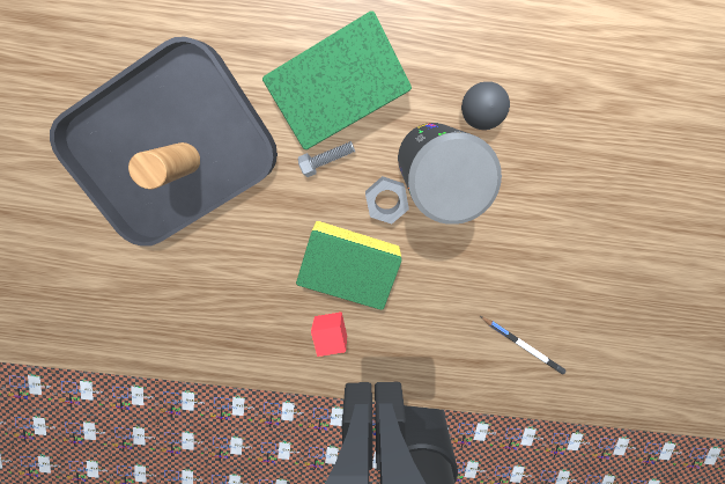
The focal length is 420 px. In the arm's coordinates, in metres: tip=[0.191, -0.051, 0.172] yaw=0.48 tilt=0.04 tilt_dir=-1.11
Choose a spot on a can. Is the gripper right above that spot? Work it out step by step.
Can: at (449, 173)
Spot straight below the gripper: (370, 212)
Gap right in the picture ~ 0.055 m
Gap up in the picture ~ 0.055 m
Picture right, in the arm's axes = (cos(yaw), sin(yaw)) = (cos(0.48), sin(0.48)) = (0.887, 0.462)
Picture up, in the arm's axes = (-sin(yaw), cos(yaw)) = (-0.462, 0.887)
Move = gap right * picture right + gap up * picture up = 0.055 * (0.887, 0.462) + 0.055 * (-0.462, 0.887) = (0.023, 0.074) m
Target = tip + move = (0.191, -0.051) + (0.023, 0.074) = (0.214, 0.023) m
Length of the move = sqrt(0.023**2 + 0.074**2) = 0.077 m
Lined up (within 0.02 m)? 0.077 >= 0.02, so no
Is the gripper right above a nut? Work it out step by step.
Nut: at (390, 212)
Spot straight below the gripper: (370, 212)
Gap right in the picture ~ 0.019 m
Gap up in the picture ~ -0.002 m
Picture right, in the arm's axes = (cos(yaw), sin(yaw)) = (cos(0.48), sin(0.48)) = (0.887, 0.462)
Picture up, in the arm's axes = (-sin(yaw), cos(yaw)) = (-0.462, 0.887)
Move = gap right * picture right + gap up * picture up = 0.019 * (0.887, 0.462) + (-0.002) * (-0.462, 0.887) = (0.018, 0.007) m
Target = tip + move = (0.191, -0.051) + (0.018, 0.007) = (0.209, -0.044) m
Length of the move = sqrt(0.018**2 + 0.007**2) = 0.019 m
Lined up (within 0.02 m)? 0.019 < 0.02, so yes
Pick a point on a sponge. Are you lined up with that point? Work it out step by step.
Sponge: at (349, 265)
Spot straight below the gripper: (370, 212)
Gap right in the picture ~ -0.021 m
Gap up in the picture ~ -0.049 m
Picture right, in the arm's axes = (cos(yaw), sin(yaw)) = (cos(0.48), sin(0.48)) = (0.887, 0.462)
Picture up, in the arm's axes = (-sin(yaw), cos(yaw)) = (-0.462, 0.887)
Move = gap right * picture right + gap up * picture up = -0.021 * (0.887, 0.462) + (-0.049) * (-0.462, 0.887) = (0.004, -0.053) m
Target = tip + move = (0.191, -0.051) + (0.004, -0.053) = (0.195, -0.104) m
Length of the move = sqrt(0.004**2 + (-0.053)**2) = 0.053 m
Lined up (within 0.02 m)? 0.053 >= 0.02, so no
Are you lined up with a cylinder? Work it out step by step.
Cylinder: at (163, 165)
Spot straight below the gripper: (370, 212)
Gap right in the picture ~ -0.167 m
Gap up in the picture ~ 0.056 m
Picture right, in the arm's axes = (cos(yaw), sin(yaw)) = (cos(0.48), sin(0.48)) = (0.887, 0.462)
Picture up, in the arm's axes = (-sin(yaw), cos(yaw)) = (-0.462, 0.887)
Move = gap right * picture right + gap up * picture up = -0.167 * (0.887, 0.462) + 0.056 * (-0.462, 0.887) = (-0.174, -0.027) m
Target = tip + move = (0.191, -0.051) + (-0.174, -0.027) = (0.017, -0.078) m
Length of the move = sqrt((-0.174)**2 + (-0.027)**2) = 0.176 m
Lined up (within 0.02 m)? 0.176 >= 0.02, so no
